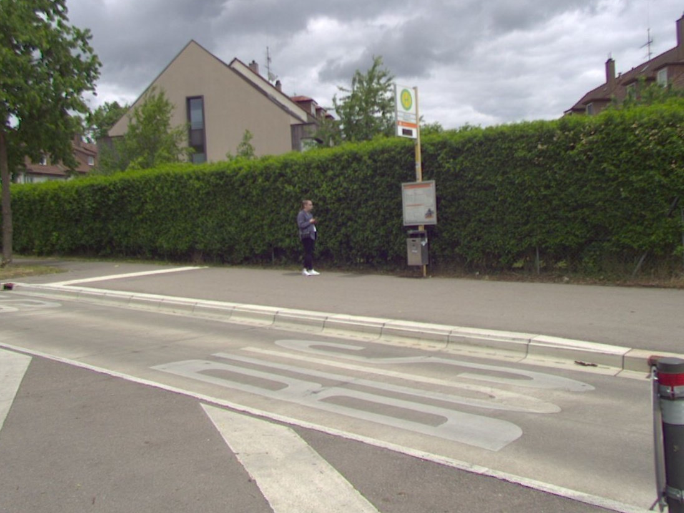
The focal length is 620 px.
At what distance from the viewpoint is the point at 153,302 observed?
37.5 ft

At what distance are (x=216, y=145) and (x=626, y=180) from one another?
30.5 m

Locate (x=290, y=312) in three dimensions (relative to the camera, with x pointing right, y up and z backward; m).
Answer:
(-0.78, -0.82, -9.40)

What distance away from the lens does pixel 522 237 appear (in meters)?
12.1

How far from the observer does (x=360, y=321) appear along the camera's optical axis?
337 inches

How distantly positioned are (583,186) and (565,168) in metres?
0.45

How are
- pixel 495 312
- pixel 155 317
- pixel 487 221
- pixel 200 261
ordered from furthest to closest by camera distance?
pixel 200 261 > pixel 487 221 > pixel 155 317 > pixel 495 312

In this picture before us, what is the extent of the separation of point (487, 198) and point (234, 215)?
7.66 meters

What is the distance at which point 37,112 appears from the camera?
1850 cm

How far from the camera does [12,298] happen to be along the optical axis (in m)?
13.7

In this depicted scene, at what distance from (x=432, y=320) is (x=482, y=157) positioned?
5.15 metres

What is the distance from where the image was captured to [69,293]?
13443mm

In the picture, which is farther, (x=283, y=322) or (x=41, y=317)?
(x=41, y=317)

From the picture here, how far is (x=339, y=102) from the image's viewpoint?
27750 mm

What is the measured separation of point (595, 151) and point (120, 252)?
55.4 feet

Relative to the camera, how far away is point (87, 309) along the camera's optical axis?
38.3 ft

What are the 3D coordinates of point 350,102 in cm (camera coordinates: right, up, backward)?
(38, 672, -2755)

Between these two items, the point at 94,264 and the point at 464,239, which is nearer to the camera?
the point at 464,239

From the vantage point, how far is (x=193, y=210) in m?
18.6

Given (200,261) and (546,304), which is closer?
(546,304)

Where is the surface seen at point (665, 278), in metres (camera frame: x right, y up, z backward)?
(5.50, -0.35, -10.68)

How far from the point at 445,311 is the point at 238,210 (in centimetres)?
956

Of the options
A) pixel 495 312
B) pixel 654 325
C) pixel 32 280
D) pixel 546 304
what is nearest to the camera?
pixel 654 325
